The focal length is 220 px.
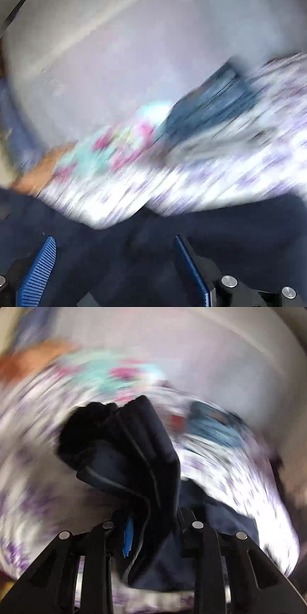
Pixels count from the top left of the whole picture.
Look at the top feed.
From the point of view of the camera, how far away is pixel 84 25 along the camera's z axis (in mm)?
955

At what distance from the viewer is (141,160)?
2.252 ft

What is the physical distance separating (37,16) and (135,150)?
1.046 meters

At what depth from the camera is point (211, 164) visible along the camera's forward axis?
0.446 meters

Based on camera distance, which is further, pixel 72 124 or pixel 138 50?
pixel 72 124

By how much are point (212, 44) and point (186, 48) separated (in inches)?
4.65

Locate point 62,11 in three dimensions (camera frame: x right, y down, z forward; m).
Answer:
(-0.439, -0.796, 0.944)

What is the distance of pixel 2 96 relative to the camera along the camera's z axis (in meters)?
1.585

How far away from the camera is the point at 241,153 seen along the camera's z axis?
429 mm

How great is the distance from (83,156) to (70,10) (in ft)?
2.680

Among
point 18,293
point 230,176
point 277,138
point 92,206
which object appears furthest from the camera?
point 92,206

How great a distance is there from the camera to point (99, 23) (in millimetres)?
937

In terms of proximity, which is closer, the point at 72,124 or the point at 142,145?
the point at 142,145

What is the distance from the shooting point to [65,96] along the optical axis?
45.24 inches

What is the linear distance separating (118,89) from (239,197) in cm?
90.5

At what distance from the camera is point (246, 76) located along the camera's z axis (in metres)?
0.425

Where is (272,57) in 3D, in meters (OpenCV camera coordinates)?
(0.477, -0.383, 0.715)
